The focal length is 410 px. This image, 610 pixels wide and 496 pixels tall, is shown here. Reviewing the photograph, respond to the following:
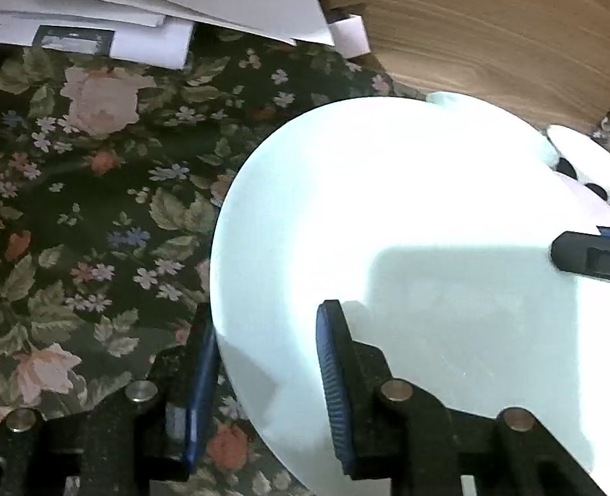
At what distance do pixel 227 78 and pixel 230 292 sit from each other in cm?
18.7

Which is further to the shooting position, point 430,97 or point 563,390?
point 430,97

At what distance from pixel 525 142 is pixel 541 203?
0.261 metres

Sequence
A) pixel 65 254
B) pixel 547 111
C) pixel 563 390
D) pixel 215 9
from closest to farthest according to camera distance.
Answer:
pixel 563 390
pixel 215 9
pixel 65 254
pixel 547 111

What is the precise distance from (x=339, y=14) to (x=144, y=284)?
258 millimetres

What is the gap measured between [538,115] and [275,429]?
1.731ft

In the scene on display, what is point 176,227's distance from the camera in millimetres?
251

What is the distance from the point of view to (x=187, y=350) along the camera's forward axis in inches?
3.68

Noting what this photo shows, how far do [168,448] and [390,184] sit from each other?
126 mm

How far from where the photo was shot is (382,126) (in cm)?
16.2

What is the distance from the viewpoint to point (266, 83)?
10.46 inches

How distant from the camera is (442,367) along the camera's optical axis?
0.134 meters

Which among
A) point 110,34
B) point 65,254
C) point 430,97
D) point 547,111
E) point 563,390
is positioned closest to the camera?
point 563,390

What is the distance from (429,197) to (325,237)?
5.1 cm

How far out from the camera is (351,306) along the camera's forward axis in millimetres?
136

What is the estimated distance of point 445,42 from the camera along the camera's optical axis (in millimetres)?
376

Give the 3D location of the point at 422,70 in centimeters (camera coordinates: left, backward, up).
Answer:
(-13.2, -40.2, 19.0)

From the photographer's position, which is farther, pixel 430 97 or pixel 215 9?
pixel 430 97

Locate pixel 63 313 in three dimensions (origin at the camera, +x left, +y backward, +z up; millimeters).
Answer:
(130, -192, -39)

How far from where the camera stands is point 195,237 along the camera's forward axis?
0.826 feet

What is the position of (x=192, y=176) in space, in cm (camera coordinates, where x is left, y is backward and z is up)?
(8.0, -27.8, 5.0)

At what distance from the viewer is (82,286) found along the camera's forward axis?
0.684ft
